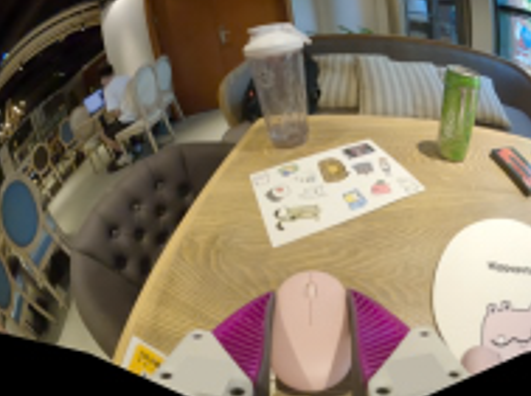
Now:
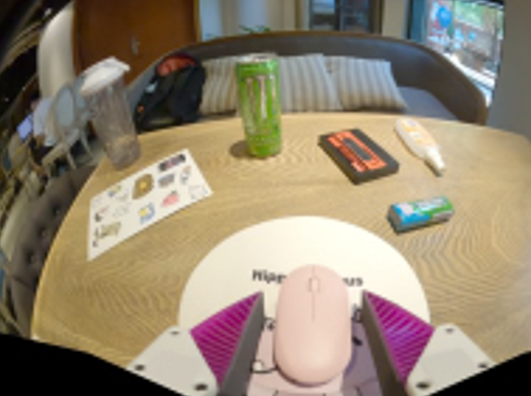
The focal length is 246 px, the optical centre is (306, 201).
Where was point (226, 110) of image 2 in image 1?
[345, 107]
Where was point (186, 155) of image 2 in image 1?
[373, 146]
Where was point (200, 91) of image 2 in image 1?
[316, 84]
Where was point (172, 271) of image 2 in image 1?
[412, 262]
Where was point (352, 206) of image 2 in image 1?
[530, 214]
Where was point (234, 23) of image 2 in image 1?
[331, 22]
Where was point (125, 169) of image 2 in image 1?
[292, 149]
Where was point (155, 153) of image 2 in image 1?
[329, 137]
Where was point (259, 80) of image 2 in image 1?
[471, 91]
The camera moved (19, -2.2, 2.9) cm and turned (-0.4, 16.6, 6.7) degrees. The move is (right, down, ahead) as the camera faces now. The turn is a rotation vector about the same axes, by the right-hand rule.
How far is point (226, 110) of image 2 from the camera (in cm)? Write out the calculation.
Same point in image 1: (345, 107)
Lens distortion: too large to triangulate
Estimated depth ~ 107.6 cm
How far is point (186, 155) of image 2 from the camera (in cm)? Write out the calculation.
Same point in image 1: (373, 146)
Lens distortion: too large to triangulate
Estimated depth ~ 38.6 cm
